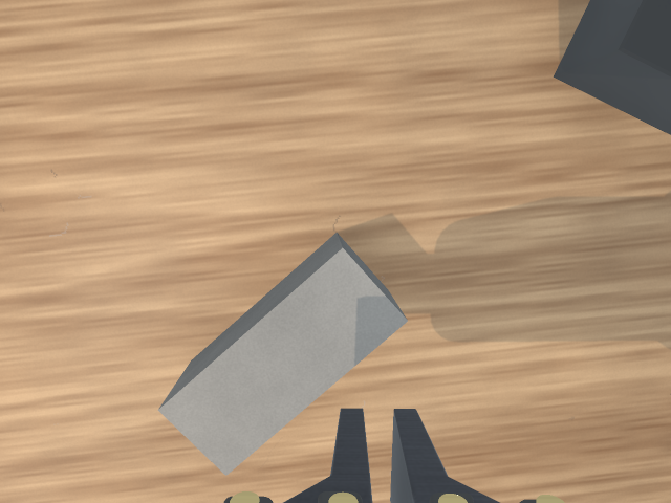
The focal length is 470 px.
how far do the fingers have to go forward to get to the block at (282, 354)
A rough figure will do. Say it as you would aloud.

two inches

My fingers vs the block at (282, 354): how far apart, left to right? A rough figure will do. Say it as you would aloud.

left one inch

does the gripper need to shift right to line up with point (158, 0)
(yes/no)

no

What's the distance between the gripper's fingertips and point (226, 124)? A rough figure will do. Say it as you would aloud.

five inches

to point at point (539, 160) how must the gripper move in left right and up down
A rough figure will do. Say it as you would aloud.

right three inches, up three inches

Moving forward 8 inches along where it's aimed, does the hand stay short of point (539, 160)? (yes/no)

no

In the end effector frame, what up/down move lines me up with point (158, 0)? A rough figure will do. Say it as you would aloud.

up five inches

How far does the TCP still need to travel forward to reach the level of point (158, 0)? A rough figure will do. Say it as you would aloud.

four inches

